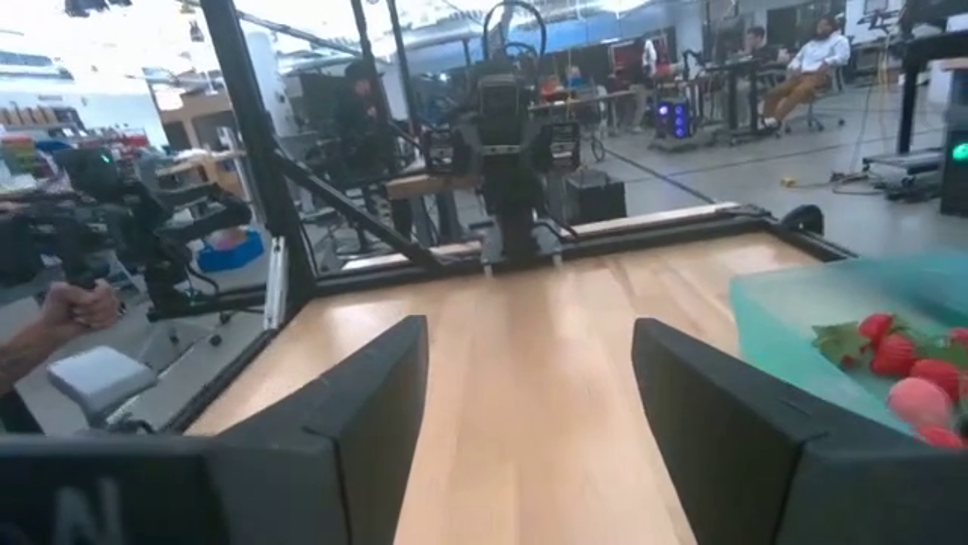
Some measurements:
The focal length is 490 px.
Estimate the straight-line distance from the gripper tips to the red strawberry near x=893, y=362. (Unit: meters) A rough figure will do. Tell me briefly.
Answer:
Close to 0.40 m.
